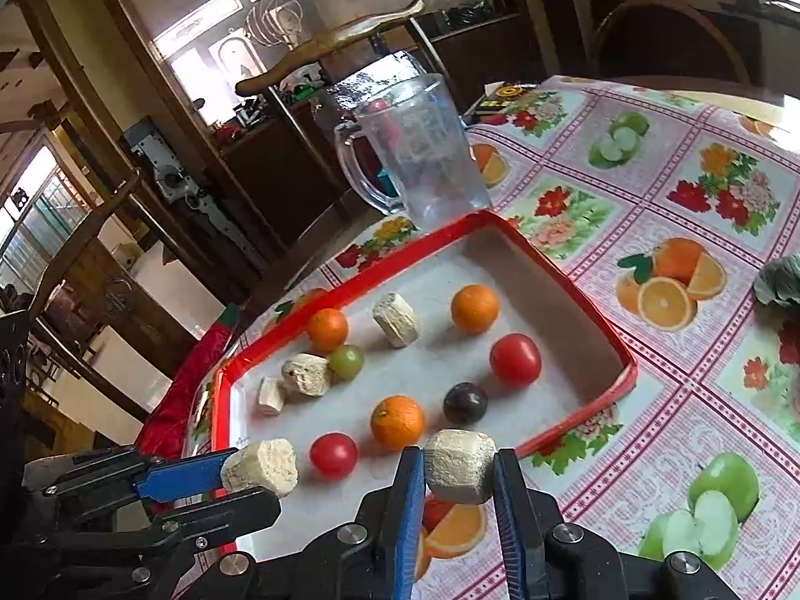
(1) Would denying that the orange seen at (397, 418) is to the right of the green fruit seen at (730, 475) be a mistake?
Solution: no
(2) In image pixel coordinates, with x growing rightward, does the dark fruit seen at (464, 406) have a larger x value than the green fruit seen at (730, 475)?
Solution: no
